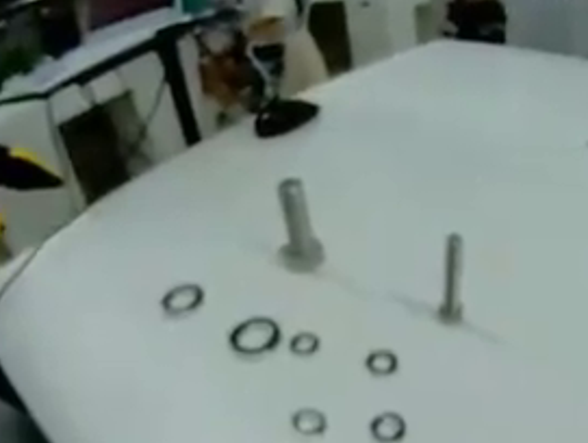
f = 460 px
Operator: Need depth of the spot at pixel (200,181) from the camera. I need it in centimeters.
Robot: approximately 53.9 cm
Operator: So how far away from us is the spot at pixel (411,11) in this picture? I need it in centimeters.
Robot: approximately 289.9 cm
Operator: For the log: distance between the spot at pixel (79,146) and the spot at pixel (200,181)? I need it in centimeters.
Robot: approximately 202.2 cm
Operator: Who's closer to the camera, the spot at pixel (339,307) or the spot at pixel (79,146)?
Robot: the spot at pixel (339,307)
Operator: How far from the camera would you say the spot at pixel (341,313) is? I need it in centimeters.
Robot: approximately 30.2 cm
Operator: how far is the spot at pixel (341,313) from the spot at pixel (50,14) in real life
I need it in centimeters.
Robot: approximately 494.3 cm
